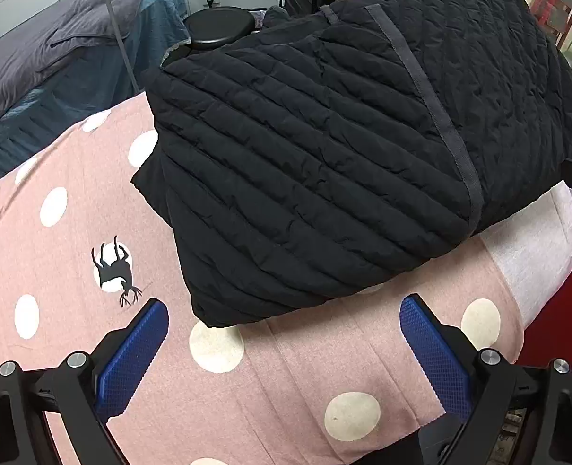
Depth to the black quilted jacket at column 332, row 142, please. [millimeters] No need to be exact. Number only. 218
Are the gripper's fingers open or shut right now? The gripper is open, with a wide gap between its fingers.
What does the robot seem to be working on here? It seems to be handling or folding a black quilted garment laid on a spotted cloth.
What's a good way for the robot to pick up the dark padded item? Pinch a loose edge and lift gently
How far is the black round stool at column 218, row 25 from me, looking through this camera? [millimeters] No need to be exact. Number only. 904
